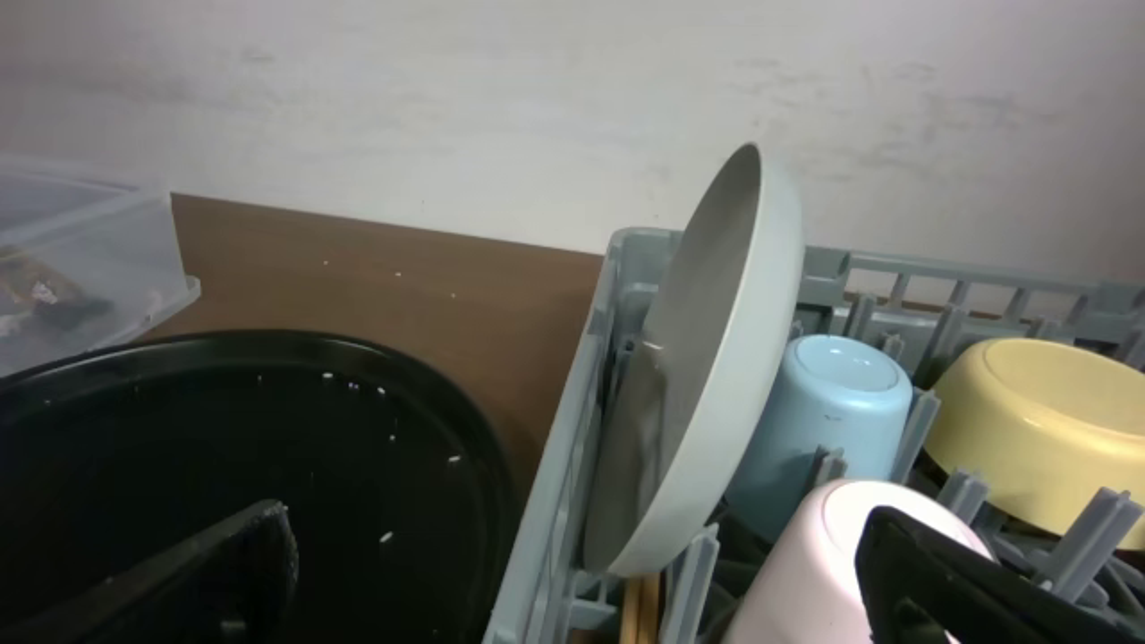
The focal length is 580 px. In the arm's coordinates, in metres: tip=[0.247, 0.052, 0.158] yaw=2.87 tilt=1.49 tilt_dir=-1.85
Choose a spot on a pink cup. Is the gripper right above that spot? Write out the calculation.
Pink cup: at (813, 555)
Going straight down, the gripper lands: below the image
Gap right in the image ≈ 0.079 m
Gap up in the image ≈ 0.055 m
Image right, in the arm's axes = (cos(yaw), sin(yaw)) = (cos(2.87), sin(2.87)) = (-0.963, 0.268)
Image up, in the arm's axes = (-sin(yaw), cos(yaw)) = (-0.268, -0.963)
Move = gap right · image right + gap up · image up = 0.079 · (-0.963, 0.268) + 0.055 · (-0.268, -0.963) = (-0.091, -0.032) m
New position = tip + move = (0.247, 0.052) + (-0.091, -0.032) = (0.156, 0.020) m
Length of the move = √((-0.091)² + (-0.032)²) = 0.096 m
Lined up (within 0.02 m)? 0.096 ≥ 0.02, so no
